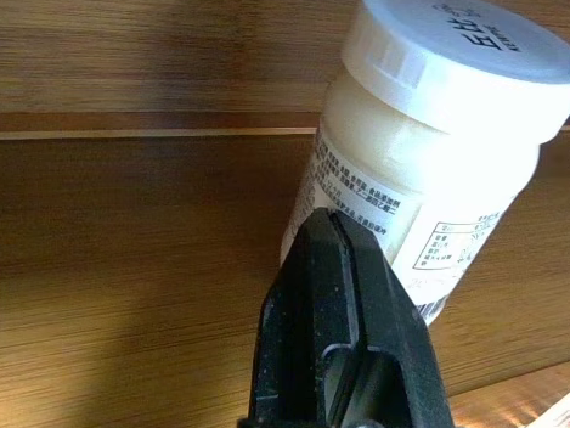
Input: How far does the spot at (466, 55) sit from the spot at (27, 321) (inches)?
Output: approx. 6.0in
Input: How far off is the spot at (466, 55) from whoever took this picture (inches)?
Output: approx. 4.0in
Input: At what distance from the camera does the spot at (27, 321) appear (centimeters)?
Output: approx. 15.8cm
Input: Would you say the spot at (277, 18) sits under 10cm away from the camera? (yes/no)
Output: no
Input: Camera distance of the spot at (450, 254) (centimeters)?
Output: approx. 13.4cm
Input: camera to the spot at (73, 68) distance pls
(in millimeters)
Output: approx. 211mm
